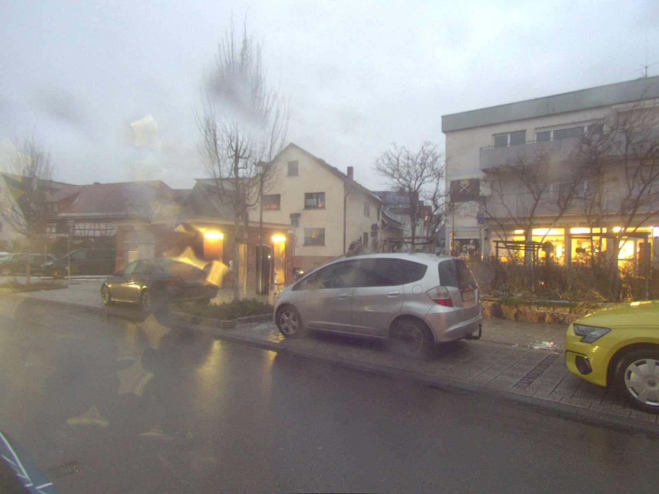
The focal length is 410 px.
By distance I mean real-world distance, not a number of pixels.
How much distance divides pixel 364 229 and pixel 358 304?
29772 millimetres

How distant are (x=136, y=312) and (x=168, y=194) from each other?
43471 mm

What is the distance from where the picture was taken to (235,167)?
388 inches

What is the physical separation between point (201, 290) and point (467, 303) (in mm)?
7221

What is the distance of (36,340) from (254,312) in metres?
3.99

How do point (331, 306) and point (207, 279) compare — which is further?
point (207, 279)

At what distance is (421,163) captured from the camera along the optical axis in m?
11.3

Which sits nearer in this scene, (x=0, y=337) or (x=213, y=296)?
(x=0, y=337)

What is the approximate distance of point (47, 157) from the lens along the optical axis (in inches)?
748

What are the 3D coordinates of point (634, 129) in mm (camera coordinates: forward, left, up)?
(7921, -5976, 2239)

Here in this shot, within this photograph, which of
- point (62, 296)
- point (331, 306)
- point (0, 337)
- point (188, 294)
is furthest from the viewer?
point (62, 296)

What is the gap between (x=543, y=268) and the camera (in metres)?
11.1

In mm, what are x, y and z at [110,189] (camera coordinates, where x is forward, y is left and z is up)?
(54361, 28670, 7350)

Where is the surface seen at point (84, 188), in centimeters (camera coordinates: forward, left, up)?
(5668, 3343, 775)

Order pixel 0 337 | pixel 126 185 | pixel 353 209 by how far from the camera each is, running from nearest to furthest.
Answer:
1. pixel 0 337
2. pixel 353 209
3. pixel 126 185

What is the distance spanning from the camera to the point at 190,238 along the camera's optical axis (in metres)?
17.1

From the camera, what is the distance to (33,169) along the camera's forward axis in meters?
18.4

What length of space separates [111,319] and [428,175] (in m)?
9.06

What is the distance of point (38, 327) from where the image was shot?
892cm

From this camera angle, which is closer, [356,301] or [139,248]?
[356,301]

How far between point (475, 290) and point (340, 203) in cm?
2456

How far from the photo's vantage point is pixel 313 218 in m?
31.2

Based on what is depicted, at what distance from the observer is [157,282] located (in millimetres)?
10345
